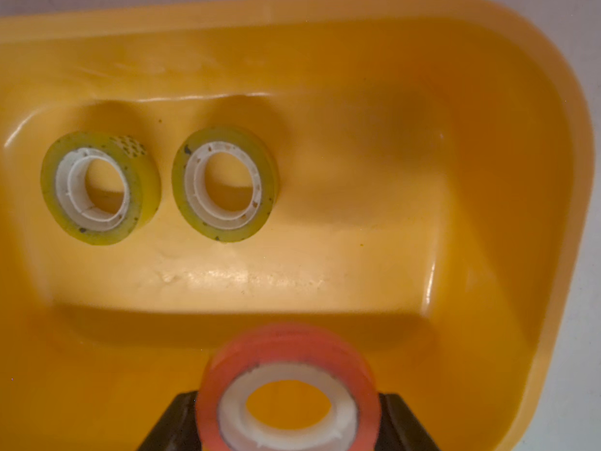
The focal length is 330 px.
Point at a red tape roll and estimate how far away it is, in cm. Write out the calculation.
Position in the image: (278, 352)
Edges: (196, 403), (379, 403)
Span in pixels = 379 - 196 = 183 px
Actual span ≈ 4.7 cm
Depth = focal length · actual span / span in pixels = 330 · 4.7 / 183 = 8.5 cm
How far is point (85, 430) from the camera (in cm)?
15.8
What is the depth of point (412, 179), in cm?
15.5
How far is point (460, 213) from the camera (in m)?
0.152
